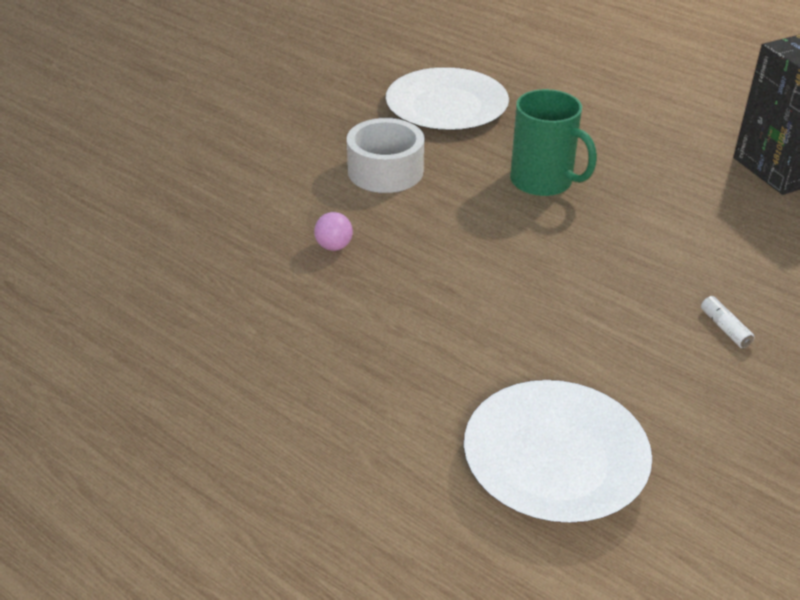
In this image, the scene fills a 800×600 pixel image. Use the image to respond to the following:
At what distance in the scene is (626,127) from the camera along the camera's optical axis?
4.515ft

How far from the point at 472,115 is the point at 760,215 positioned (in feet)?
1.308

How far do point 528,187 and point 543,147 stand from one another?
0.200 ft

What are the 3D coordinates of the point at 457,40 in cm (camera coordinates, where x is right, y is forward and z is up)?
(8.7, 156.7, 39.5)

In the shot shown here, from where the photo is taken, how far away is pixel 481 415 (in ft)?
3.118

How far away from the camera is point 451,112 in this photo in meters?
1.396

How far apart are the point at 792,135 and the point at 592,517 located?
59.6 centimetres

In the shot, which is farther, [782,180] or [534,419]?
[782,180]

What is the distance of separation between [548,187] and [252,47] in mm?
557

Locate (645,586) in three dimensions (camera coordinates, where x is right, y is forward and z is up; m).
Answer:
(0.199, 0.834, -0.232)

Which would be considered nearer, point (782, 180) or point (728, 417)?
point (728, 417)

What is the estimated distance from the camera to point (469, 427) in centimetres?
93.6

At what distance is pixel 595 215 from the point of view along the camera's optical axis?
122.3cm

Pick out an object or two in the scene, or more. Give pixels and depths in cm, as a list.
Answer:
- plate (447, 98): 142.5 cm

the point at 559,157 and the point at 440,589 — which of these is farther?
the point at 559,157

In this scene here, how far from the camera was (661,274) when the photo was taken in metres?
1.139

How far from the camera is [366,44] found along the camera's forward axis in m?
1.556

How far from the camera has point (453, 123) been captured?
4.468 ft
